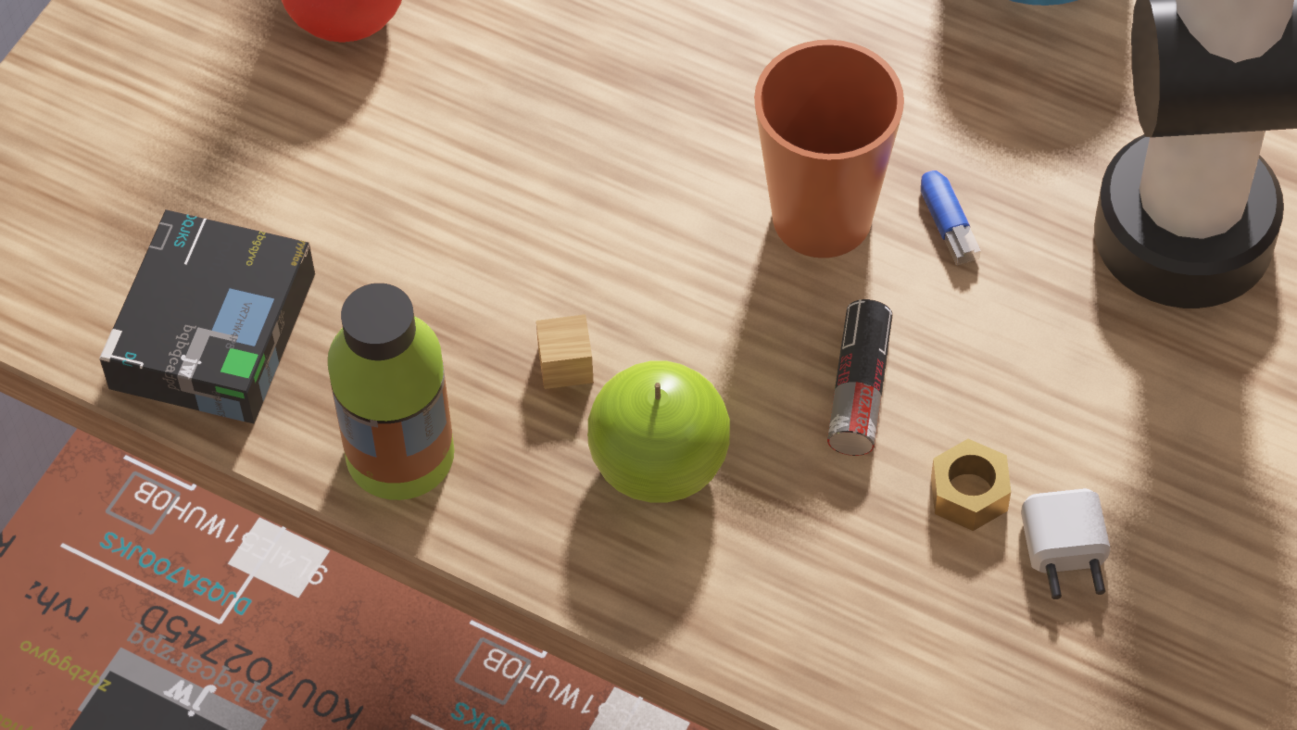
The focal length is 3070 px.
Depth estimate for the cube seen at (564, 351), please. Report lengths in m. No need to be exact.
approximately 1.4 m
Report the depth value at the bottle seen at (390, 395). Report lengths in m. No need to be exact.
approximately 1.3 m
What's the camera depth reading for the battery seen at (860, 377) (m)? No need to be exact.
approximately 1.4 m
In three-dimensional space, how far apart are point (893, 618) and the battery seen at (860, 377) (m)? No need to be exact.
approximately 0.1 m
